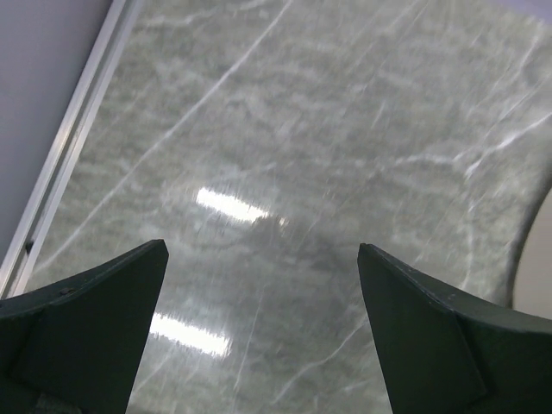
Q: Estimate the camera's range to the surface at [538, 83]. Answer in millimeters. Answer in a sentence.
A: The surface at [538, 83] appears at a camera distance of 302 mm.
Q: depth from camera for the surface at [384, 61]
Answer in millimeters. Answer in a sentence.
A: From the lens, the surface at [384, 61] is about 298 mm away.
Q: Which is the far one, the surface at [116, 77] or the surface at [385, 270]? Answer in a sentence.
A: Comparing how far the surface at [116, 77] and the surface at [385, 270] are from the camera, the farther is the surface at [116, 77].
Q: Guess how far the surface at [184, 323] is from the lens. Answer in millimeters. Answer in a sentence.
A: The surface at [184, 323] appears at a camera distance of 278 mm.
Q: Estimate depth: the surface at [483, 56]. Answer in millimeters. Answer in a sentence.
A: The distance between the lens and the surface at [483, 56] is 302 mm.
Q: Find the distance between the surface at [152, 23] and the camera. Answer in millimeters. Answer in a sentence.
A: Relative to the camera, the surface at [152, 23] sits at a depth of 292 mm.
